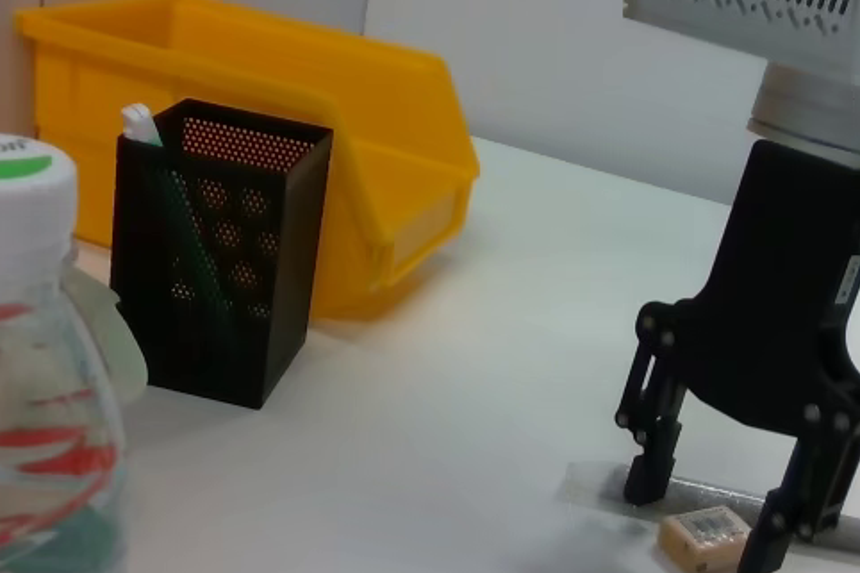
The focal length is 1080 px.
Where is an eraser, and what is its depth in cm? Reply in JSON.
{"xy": [702, 536], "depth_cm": 41.4}
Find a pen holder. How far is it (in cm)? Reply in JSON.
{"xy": [223, 250], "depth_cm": 44.5}
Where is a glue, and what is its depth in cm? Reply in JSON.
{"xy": [853, 532], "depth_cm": 44.2}
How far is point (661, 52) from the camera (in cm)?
88.3
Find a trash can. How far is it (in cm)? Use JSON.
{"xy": [318, 147], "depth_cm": 46.6}
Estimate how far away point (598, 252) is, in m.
0.72
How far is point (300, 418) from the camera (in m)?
0.47
